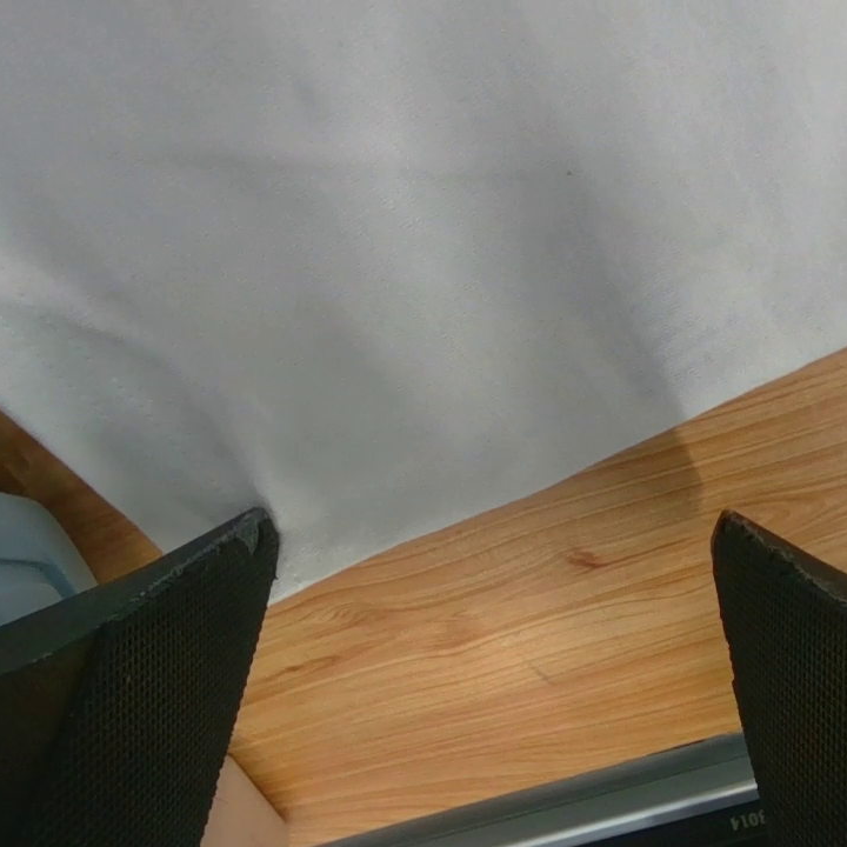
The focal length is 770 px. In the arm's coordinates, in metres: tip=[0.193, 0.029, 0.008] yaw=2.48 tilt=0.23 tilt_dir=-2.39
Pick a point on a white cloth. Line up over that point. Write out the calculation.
White cloth: at (344, 254)
Spot straight below the gripper: (488, 508)
Error right in the image ≈ -0.022 m
Error up in the image ≈ 0.056 m
Image right, in the arm's axes = (cos(yaw), sin(yaw)) = (cos(2.48), sin(2.48)) = (-0.789, 0.614)
Image up, in the arm's axes = (-sin(yaw), cos(yaw)) = (-0.614, -0.789)
Move = error right × image right + error up × image up = -0.022 × (-0.789, 0.614) + 0.056 × (-0.614, -0.789) = (-0.017, -0.058) m
Target = tip + move = (0.193, 0.029) + (-0.017, -0.058) = (0.176, -0.029) m
Distance to move = √((-0.017)² + (-0.058)²) = 0.060 m
Lined up before the move (within 0.02 m)? 0.060 ≥ 0.02, so no
